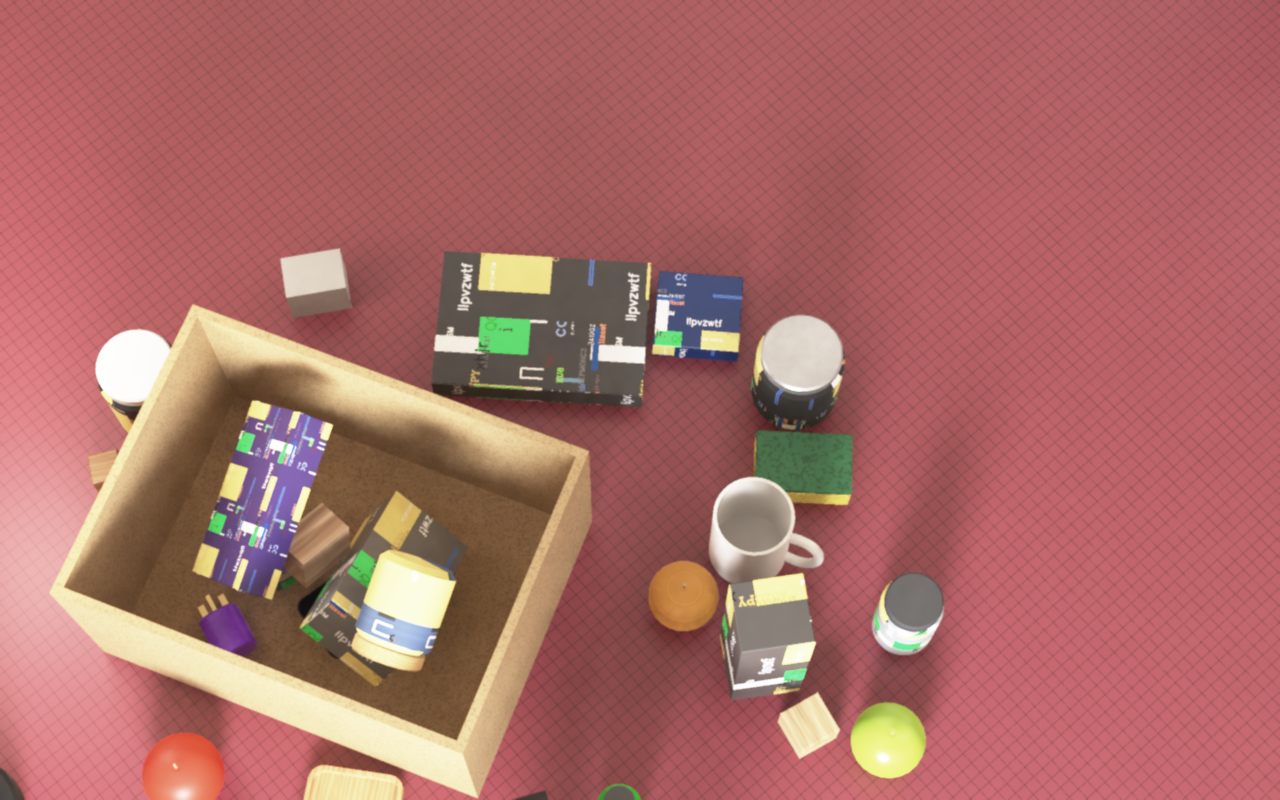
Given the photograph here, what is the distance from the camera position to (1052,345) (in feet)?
7.500

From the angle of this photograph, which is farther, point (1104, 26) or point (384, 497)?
point (1104, 26)

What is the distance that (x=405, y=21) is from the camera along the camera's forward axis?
7.914 ft

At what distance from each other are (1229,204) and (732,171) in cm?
53.3

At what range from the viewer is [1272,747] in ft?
7.027

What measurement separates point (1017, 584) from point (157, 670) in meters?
0.857

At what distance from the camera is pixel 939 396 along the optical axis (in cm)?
226.5

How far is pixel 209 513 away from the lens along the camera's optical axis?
7.257 ft

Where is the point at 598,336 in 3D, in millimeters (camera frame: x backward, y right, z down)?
(-2248, -43, -65)

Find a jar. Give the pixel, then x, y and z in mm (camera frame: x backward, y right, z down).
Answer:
(797, 372), at (-2151, 155, -27)

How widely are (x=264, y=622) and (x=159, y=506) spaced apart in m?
0.155

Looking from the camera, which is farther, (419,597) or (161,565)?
(161,565)

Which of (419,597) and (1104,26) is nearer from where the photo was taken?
(419,597)

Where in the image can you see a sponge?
(806, 464)

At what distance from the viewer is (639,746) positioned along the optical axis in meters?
2.137

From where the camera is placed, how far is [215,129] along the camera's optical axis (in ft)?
7.758

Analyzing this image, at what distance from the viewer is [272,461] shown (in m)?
2.026

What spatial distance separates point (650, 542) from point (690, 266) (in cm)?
30.6

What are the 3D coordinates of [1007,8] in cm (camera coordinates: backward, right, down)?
(-242.4, 40.7, -43.3)
